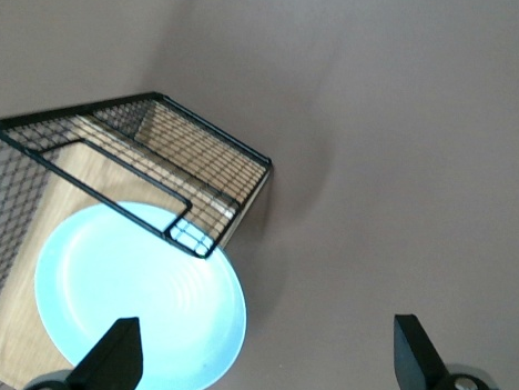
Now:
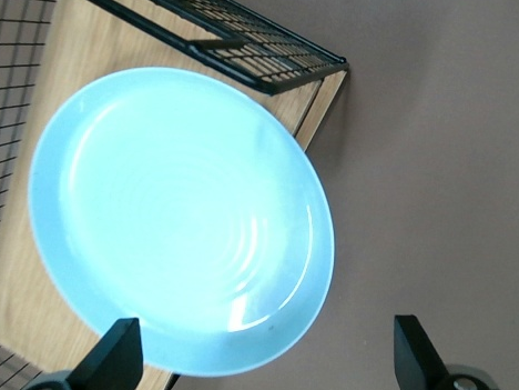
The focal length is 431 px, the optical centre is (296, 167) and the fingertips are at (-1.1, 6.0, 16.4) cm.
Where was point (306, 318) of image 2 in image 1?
[229, 359]
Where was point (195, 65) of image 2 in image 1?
[160, 195]
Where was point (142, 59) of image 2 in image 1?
[123, 188]
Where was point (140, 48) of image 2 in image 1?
[122, 181]
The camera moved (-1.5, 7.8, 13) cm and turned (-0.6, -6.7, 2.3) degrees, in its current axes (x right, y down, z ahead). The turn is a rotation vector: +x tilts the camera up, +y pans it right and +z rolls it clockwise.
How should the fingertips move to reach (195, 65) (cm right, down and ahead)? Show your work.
Match in image 1: (160, 195)
Lens distortion: small
Without the rotation = (160, 195) rotated by (0.6, 6.7, -2.3) degrees = (215, 194)
Shift in y = 194 - 65 = 129 px
Pixels from centre = 194 - 167 = 27 px
Depth = (focal length × move down - pixels from centre × move ahead) / shift = (431 × 7.8 - 27 × 13) / 129 = (3361.8 - 351) / 129 = 3010.8 / 129 = 23.3 cm
Right of the camera = (x - centre x) × depth / focal length = (195 - 296) × 23.3 / 431 = -5.5 cm
Down from the camera = (y - centre y) × depth / focal length = (65 - 167) × 23.3 / 431 = -5.5 cm
Offset = (right, down, depth) - fingertips = (-5.5, -5.5, 23.3) - (-1.1, 6.0, 16.4) = (-4.4, -11.5, 6.9) cm
Would the fingertips close on that exact spot? no
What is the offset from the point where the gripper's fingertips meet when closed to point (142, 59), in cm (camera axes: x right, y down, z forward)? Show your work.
Match in image 1: (123, 188)
Lens distortion: small
Without the rotation = (123, 188) rotated by (0.6, 6.7, -2.3) degrees = (180, 188)
Shift in y = 188 - 59 = 129 px
Pixels from centre = 188 - 167 = 21 px
Depth = (focal length × move down - pixels from centre × move ahead) / shift = (431 × 7.8 - 21 × 13) / 129 = (3361.8 - 273) / 129 = 3088.8 / 129 = 23.9 cm
Right of the camera = (x - centre x) × depth / focal length = (142 - 296) × 23.9 / 431 = -8.5 cm
Down from the camera = (y - centre y) × depth / focal length = (59 - 167) × 23.9 / 431 = -6.0 cm
Offset = (right, down, depth) - fingertips = (-8.5, -6.0, 23.9) - (-1.1, 6.0, 16.4) = (-7.4, -12.0, 7.5) cm
Would the fingertips close on that exact spot? no
